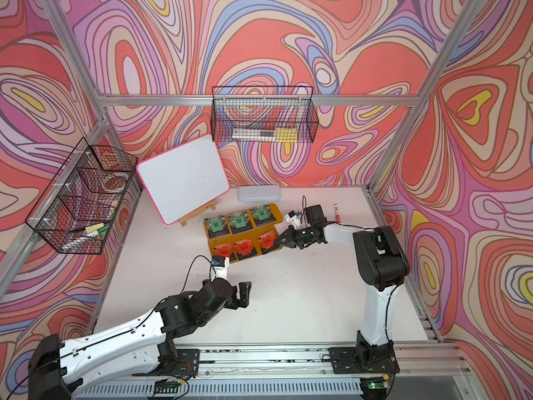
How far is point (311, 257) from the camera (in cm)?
98.7
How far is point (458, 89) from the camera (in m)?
0.762
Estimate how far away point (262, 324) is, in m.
0.827
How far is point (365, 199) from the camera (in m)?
1.197
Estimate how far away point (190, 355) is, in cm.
75.2
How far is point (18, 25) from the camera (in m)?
0.607
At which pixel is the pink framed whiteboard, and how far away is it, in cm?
(172, 177), 91.4 cm
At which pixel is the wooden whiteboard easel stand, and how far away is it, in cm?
(183, 221), 104.2 cm
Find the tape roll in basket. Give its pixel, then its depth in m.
(117, 182), 0.886 m
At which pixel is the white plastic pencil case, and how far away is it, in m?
(251, 193), 1.207 m
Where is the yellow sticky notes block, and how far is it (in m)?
(281, 133), 0.930 m
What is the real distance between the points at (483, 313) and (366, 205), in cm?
58.0
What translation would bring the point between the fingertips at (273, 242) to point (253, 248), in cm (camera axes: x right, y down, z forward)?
-8.2, 2.6, 1.6
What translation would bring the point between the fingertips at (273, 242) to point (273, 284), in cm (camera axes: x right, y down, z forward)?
-1.1, 15.0, -6.8
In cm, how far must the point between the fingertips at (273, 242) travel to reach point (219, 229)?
23.7
